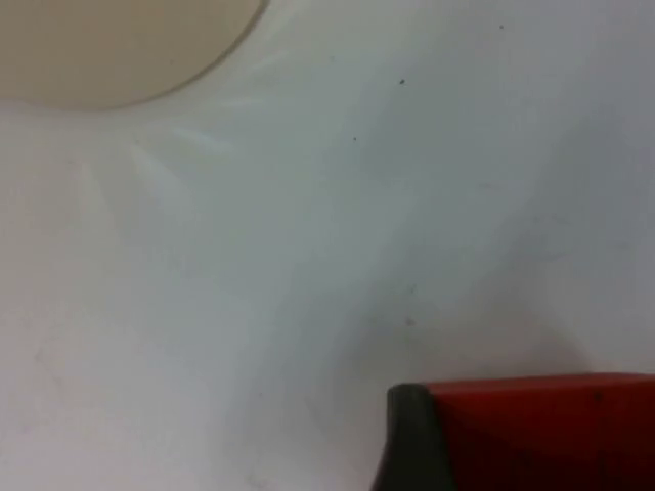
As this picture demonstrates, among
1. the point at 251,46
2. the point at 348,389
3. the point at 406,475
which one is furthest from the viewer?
the point at 251,46

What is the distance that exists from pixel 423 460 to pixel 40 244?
12.8 centimetres

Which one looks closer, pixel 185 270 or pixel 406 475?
pixel 406 475

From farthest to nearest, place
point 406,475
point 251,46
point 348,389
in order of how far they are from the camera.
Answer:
point 251,46 > point 348,389 > point 406,475

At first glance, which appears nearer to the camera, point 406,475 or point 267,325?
point 406,475

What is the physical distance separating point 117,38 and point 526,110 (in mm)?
108

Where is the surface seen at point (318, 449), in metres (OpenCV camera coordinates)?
(-0.002, 0.046, 0.156)

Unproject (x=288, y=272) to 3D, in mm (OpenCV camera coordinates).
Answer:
(-10, 2, 165)

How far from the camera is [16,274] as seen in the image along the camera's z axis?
16.8 cm

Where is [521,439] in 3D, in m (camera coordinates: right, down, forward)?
(0.034, 0.031, 0.110)

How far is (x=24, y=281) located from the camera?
167 millimetres

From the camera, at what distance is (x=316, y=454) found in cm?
15.5

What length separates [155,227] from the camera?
16.9 cm

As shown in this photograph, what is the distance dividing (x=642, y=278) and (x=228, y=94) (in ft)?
0.40

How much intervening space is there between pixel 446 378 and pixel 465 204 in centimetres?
4.7

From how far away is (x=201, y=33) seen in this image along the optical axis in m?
0.16

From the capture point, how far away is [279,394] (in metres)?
0.16

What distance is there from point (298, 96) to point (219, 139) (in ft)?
0.08

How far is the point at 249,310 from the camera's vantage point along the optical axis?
163 millimetres

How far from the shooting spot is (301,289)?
0.538 feet

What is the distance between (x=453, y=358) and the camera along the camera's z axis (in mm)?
159

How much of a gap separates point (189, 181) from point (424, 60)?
74mm
